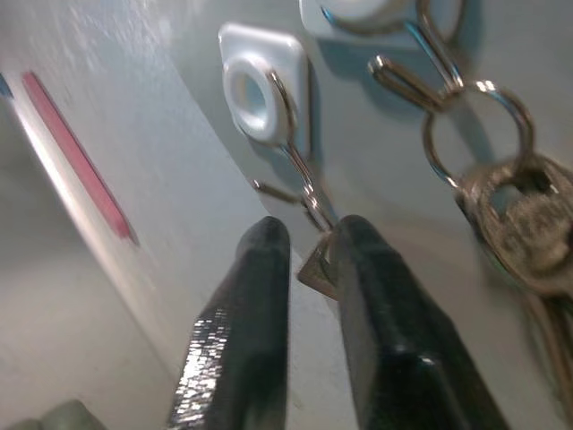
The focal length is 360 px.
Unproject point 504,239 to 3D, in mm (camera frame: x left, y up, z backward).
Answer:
(-43, -6, -71)

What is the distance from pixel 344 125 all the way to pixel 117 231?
20.73 inches

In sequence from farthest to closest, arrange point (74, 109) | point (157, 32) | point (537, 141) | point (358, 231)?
point (74, 109)
point (157, 32)
point (358, 231)
point (537, 141)

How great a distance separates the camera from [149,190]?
0.34 meters

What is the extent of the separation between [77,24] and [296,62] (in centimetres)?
26.5

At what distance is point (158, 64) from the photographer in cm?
19.6

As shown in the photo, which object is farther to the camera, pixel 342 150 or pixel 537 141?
pixel 342 150

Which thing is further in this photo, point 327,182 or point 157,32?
point 157,32

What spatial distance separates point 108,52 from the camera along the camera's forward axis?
0.25m

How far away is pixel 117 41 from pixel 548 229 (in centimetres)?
25.2

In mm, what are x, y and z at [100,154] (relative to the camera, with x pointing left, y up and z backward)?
(237, 71, -456)

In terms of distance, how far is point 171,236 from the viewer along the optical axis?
358mm

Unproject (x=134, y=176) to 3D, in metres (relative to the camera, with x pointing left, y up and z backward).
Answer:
(0.156, 0.035, -0.368)

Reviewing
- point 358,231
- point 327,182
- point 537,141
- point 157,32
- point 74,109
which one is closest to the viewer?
point 537,141

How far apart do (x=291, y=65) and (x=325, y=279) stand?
2.86 inches

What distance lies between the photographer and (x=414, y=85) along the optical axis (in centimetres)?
7.1

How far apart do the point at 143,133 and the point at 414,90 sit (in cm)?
24.7

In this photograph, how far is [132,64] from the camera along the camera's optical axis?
22.7 centimetres

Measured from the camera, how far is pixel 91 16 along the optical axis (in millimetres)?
250

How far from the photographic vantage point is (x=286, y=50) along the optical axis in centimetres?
10.4

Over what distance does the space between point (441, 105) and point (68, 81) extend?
1.470 ft

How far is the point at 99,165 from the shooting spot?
1.600 feet
